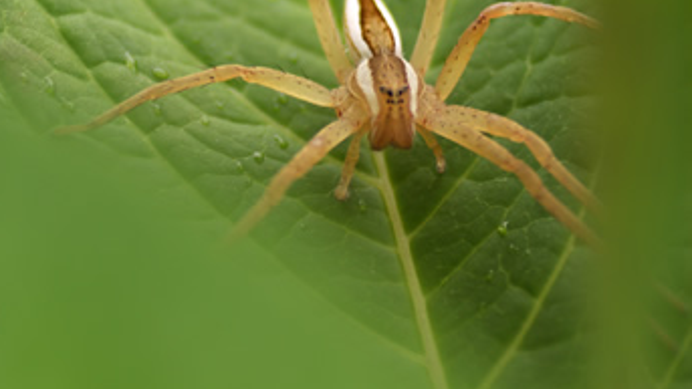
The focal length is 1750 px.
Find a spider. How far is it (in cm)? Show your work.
Location: (386, 71)
Edge pixels: (59, 127), (596, 200)
Size in pixels = sqrt((596 - 59)^2 + (200 - 127)^2) = 542 px
Real size: about 3.6 cm
Distance from the camera = focal length * real size / size in pixels = 1750 * 3.6 / 542 = 11.6 cm
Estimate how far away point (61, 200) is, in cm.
5.7
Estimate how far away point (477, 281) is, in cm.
9.3
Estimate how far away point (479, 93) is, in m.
0.114
